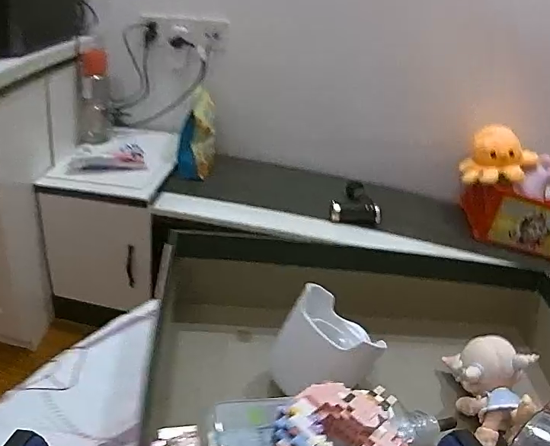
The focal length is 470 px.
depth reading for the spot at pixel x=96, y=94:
1162 mm
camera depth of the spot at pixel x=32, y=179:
1002 mm
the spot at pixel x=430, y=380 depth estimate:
277 mm
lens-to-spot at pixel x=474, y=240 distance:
1146 mm
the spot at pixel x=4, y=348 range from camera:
1085 mm
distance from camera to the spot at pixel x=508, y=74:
1146 mm
